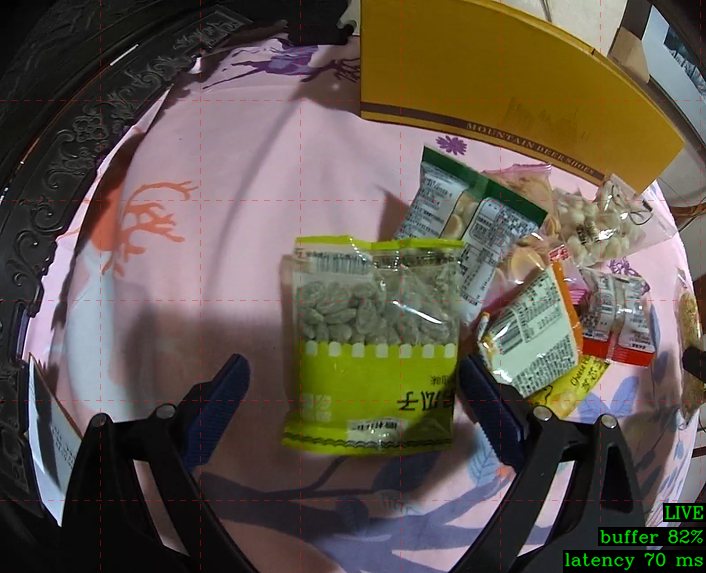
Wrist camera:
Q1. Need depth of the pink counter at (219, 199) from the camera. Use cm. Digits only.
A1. 17.0

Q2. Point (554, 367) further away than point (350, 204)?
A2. no

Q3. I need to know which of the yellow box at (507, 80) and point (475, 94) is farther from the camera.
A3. point (475, 94)

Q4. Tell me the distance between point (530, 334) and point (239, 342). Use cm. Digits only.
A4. 14.4

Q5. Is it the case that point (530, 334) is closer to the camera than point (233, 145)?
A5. yes

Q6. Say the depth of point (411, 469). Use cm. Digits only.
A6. 10.7

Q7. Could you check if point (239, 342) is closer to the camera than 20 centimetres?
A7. yes

